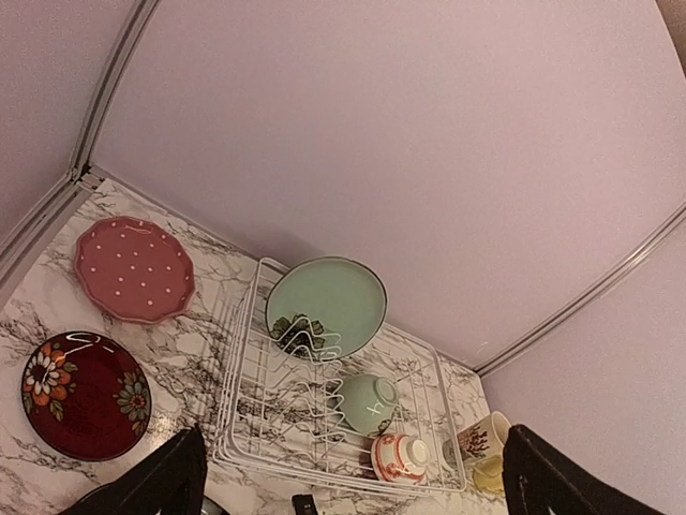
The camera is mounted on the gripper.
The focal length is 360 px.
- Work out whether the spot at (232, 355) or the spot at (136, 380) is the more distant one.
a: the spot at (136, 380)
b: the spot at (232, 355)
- b
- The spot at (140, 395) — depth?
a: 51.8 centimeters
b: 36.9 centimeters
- b
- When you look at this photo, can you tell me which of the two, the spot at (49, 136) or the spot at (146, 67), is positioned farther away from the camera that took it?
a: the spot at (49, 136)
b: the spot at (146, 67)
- b
